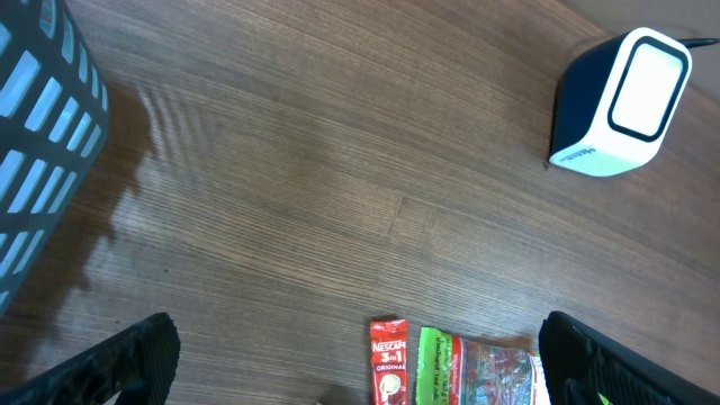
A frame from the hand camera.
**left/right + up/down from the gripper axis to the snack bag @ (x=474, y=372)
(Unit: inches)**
Right: 4in and down: 9in.

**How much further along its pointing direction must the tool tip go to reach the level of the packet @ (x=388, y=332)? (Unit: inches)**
~6in.

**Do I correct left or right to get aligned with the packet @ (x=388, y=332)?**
Right.

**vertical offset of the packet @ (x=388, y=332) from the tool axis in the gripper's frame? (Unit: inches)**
Down: 7in.

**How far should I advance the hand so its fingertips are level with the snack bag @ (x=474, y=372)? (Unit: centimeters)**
~16cm.

